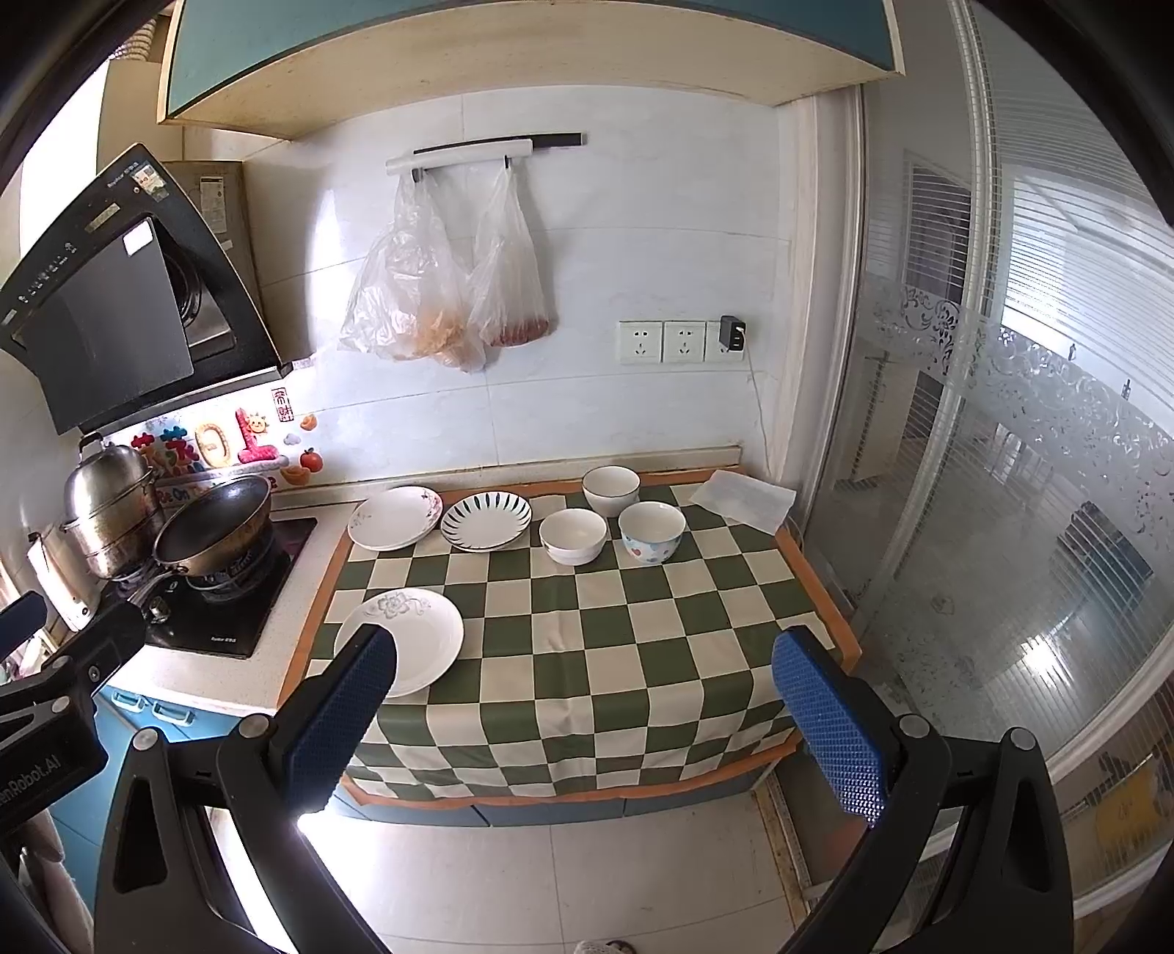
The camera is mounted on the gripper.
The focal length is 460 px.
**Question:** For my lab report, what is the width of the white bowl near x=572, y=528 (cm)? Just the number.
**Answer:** 11.8

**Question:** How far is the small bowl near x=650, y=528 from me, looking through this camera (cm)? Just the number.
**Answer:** 82.0

